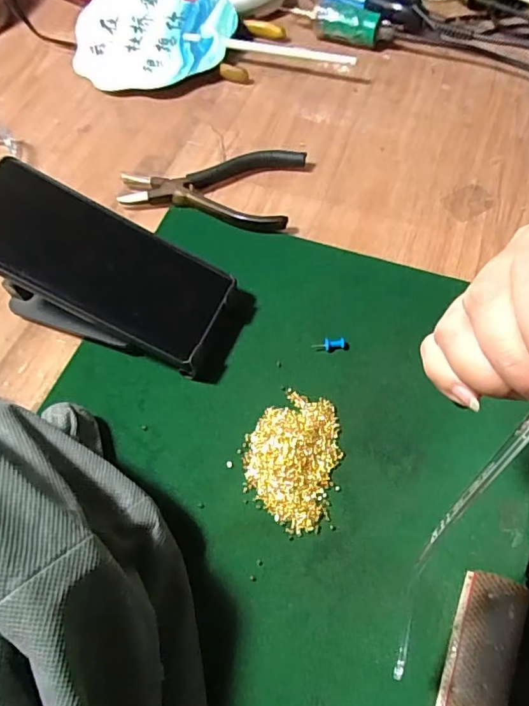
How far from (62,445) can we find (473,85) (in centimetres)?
47.1

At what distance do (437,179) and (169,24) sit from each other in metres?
0.301

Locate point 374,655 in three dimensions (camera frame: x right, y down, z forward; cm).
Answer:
(5.8, 16.0, 23.4)

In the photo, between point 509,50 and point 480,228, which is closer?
point 480,228

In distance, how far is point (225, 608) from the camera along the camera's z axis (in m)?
0.257

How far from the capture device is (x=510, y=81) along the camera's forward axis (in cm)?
48.4

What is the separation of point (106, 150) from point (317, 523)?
0.368 metres

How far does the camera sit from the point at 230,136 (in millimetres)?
465

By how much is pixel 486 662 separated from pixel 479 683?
1.1 centimetres

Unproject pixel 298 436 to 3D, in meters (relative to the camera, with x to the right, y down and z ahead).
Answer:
(0.022, 0.054, 0.298)

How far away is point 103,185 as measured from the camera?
17.63 inches

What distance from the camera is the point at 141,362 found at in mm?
347

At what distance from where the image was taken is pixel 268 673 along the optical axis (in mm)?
236

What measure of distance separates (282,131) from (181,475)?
0.315 m

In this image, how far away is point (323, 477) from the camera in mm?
289

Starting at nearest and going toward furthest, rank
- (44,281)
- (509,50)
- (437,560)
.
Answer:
(437,560) < (44,281) < (509,50)

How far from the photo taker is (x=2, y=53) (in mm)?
570

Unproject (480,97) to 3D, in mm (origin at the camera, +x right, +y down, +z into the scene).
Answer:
(197, -220, 475)

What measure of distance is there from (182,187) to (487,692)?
0.396 m

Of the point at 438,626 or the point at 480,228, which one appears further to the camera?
the point at 480,228

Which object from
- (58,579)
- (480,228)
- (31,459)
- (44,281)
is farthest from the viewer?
(480,228)

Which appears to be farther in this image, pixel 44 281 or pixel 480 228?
pixel 480 228

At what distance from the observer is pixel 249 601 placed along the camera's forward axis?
0.844 feet
